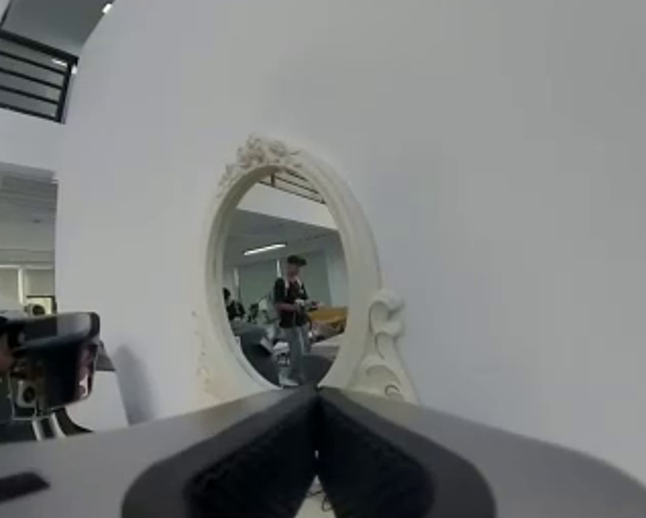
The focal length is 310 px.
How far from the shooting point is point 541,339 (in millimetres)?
454

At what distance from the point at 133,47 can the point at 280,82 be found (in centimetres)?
142.2

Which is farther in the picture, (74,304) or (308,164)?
(74,304)

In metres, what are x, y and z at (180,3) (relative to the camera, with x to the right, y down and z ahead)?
(-0.702, -1.251, 1.149)

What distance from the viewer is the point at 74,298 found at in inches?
67.37

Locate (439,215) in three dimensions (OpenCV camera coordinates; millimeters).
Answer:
(216, -80, 548)

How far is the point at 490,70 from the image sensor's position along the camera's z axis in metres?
0.49

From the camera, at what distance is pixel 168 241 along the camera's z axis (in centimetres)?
100.6

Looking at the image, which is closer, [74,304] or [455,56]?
[455,56]

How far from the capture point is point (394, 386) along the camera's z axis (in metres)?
0.57

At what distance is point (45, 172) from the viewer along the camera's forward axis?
6.770 ft

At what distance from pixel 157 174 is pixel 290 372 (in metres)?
0.89

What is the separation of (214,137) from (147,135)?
1.689ft

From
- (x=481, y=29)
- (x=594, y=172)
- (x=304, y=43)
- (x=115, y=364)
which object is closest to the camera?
(x=594, y=172)

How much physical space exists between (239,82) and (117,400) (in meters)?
1.20

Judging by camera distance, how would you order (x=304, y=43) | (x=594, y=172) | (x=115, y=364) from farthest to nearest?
(x=115, y=364)
(x=304, y=43)
(x=594, y=172)

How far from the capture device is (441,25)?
53.5 cm

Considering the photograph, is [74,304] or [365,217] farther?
[74,304]

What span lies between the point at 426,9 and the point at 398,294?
2.077 ft

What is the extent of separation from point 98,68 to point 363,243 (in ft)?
8.41

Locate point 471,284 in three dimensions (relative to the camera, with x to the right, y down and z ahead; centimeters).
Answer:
(26.4, 4.7, 51.7)

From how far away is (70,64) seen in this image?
2.31 metres

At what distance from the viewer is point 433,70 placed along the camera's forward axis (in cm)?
54.8
